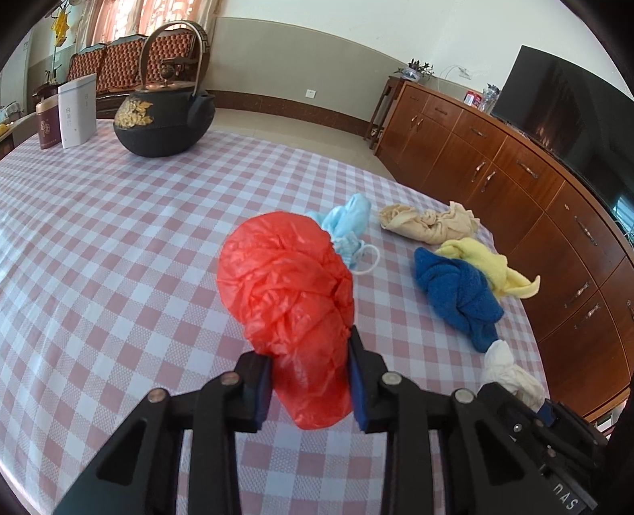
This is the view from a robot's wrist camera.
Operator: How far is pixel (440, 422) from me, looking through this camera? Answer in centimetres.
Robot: It's 6.0 cm away.
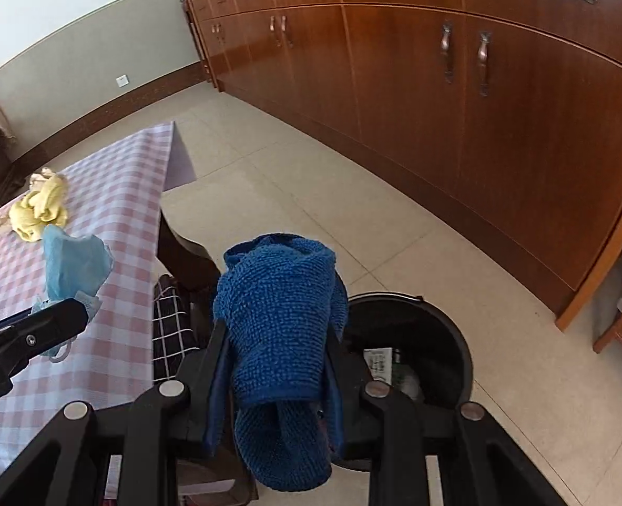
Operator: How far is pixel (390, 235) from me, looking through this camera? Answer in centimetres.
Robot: It's 85.3 cm away.
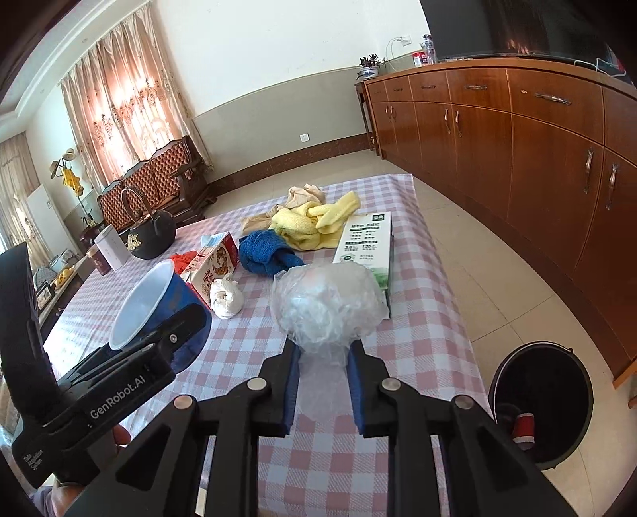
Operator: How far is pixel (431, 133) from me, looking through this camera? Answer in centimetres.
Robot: It's 107.6 cm away.
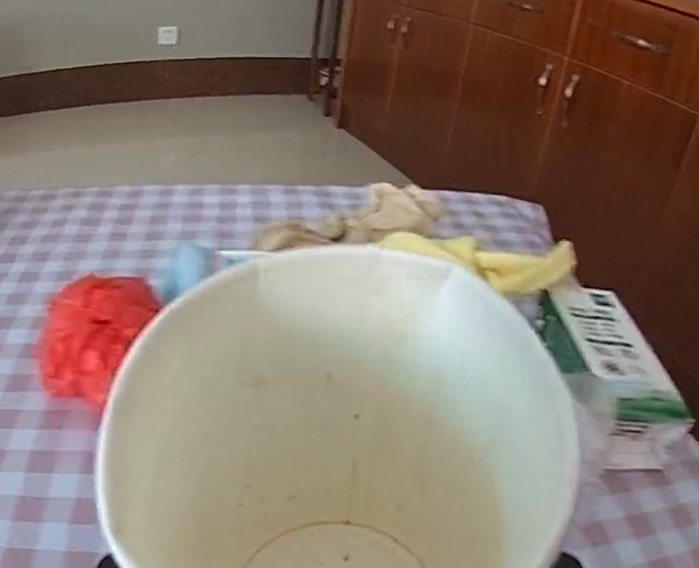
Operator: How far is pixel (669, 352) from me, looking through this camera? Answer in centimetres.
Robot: It's 102.5 cm away.
